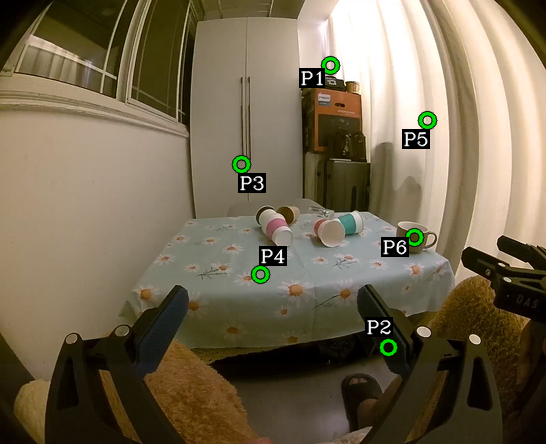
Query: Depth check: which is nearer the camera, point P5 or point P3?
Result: Point P5
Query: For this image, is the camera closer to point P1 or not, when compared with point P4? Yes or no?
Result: No
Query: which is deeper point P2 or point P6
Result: Point P6
